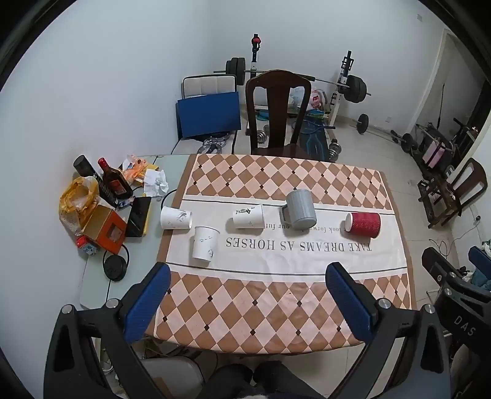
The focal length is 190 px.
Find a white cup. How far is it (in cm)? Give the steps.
Position in the image: (204, 244)
Endpoints: (201, 260), (208, 226)
Span in pixels = √((208 - 201)² + (260 - 226)²) = 35 px
True span ≈ 9.1 cm
Depth = focal length · true span / span in pixels = 190 · 9.1 / 35 = 49.4 cm
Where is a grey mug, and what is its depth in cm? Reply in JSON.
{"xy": [300, 214], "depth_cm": 51.5}
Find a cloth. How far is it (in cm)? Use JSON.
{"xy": [288, 301], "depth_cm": 45.3}
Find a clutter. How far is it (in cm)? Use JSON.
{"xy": [101, 227], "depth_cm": 43.2}
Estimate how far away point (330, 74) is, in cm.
164.4
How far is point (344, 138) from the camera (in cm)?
201.0
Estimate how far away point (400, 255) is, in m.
0.500
